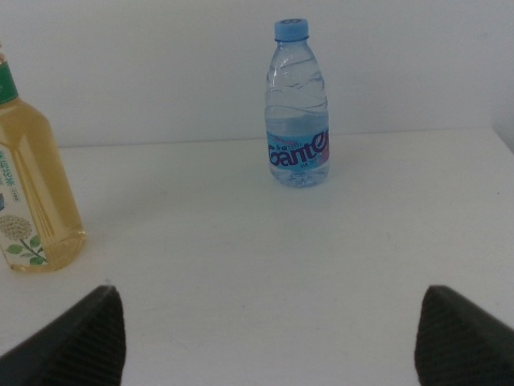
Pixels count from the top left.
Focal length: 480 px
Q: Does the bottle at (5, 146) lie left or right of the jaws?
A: Left.
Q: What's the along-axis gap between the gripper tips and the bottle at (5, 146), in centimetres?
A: 25.0 cm.
